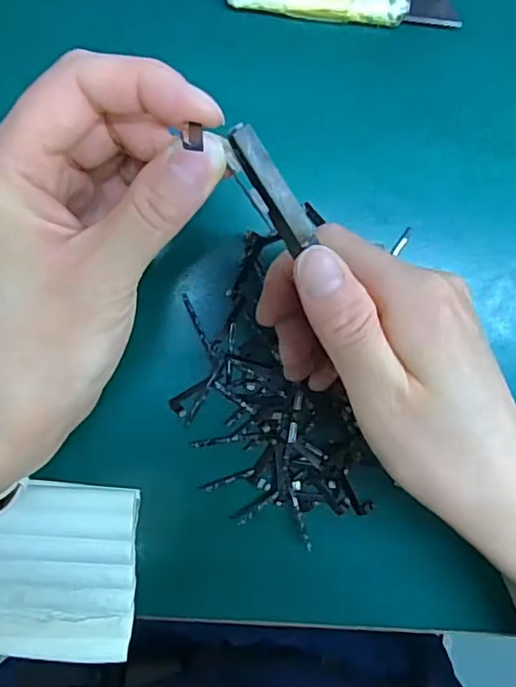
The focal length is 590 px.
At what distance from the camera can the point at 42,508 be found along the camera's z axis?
0.901 ft

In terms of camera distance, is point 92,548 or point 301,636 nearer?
point 92,548

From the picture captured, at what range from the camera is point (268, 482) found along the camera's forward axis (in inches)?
11.31

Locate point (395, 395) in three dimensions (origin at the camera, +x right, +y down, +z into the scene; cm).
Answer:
(4.4, 1.7, 18.8)

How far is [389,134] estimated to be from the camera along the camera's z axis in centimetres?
28.6

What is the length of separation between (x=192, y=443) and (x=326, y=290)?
0.129 m

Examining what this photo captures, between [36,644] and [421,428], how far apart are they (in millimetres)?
212

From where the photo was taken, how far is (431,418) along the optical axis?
0.616 ft

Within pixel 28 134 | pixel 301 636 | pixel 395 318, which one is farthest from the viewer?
pixel 301 636

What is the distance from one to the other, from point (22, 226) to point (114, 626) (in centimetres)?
19.4

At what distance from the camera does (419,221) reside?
0.289m

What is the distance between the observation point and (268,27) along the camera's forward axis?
0.898 feet

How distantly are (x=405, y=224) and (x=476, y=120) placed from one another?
0.061 m

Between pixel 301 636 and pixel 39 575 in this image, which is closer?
pixel 39 575

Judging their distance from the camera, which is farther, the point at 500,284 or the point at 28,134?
the point at 500,284

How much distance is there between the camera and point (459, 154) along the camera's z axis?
287 mm

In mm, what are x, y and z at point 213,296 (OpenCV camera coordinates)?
(-21, -22, 282)

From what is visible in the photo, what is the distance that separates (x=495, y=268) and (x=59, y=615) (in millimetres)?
267

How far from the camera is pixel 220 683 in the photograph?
1.020ft

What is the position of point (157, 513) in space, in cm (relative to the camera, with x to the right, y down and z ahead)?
(-4.9, 8.3, 29.2)

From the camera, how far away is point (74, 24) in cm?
28.1

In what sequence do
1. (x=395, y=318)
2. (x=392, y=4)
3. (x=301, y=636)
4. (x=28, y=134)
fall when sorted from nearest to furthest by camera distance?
(x=28, y=134), (x=395, y=318), (x=392, y=4), (x=301, y=636)
